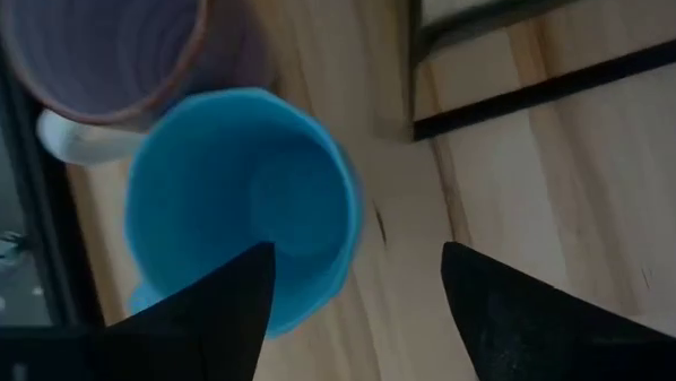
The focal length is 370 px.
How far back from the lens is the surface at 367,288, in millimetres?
210
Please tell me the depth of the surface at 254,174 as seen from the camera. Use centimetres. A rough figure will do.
21
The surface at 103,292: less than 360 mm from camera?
yep
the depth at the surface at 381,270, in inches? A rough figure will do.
8
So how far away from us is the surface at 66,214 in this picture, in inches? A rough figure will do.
9
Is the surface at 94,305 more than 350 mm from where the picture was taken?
nope
